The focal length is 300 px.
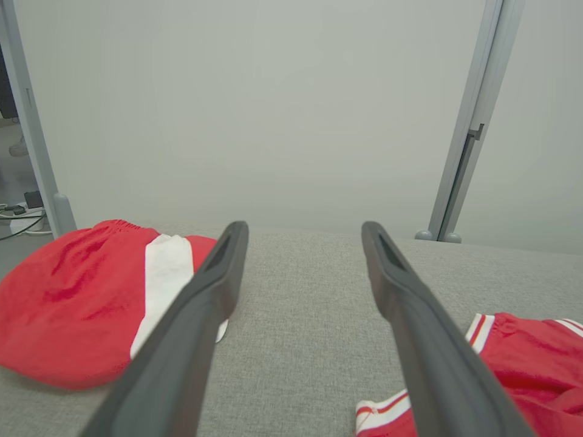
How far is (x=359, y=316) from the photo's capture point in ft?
0.890

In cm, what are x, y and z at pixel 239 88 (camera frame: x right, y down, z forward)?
(-10.8, -27.2, 62.2)

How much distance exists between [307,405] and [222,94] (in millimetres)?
602

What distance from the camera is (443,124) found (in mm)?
590

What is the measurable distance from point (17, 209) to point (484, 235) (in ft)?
5.114

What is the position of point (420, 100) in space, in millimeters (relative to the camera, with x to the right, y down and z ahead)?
(262, -241, 576)

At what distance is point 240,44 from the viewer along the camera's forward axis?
23.03 inches

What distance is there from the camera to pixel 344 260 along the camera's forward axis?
1.182ft

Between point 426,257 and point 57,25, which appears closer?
point 426,257

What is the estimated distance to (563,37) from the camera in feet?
1.603

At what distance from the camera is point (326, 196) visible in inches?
27.44

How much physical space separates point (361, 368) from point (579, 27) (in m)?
0.718

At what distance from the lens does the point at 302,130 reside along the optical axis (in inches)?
25.15

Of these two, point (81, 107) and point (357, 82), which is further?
point (81, 107)

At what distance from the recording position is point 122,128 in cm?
70.1

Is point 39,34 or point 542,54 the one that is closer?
point 542,54

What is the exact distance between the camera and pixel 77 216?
2.746 ft

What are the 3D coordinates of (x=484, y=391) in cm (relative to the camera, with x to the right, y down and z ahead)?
(3.5, 3.1, 5.1)

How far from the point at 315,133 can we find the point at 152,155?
0.391 m

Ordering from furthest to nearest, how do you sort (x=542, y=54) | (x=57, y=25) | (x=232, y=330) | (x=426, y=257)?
(x=57, y=25) → (x=542, y=54) → (x=426, y=257) → (x=232, y=330)

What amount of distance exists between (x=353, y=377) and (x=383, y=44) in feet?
1.886

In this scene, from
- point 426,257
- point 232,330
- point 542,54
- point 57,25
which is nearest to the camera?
point 232,330

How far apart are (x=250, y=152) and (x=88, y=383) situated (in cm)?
54.5
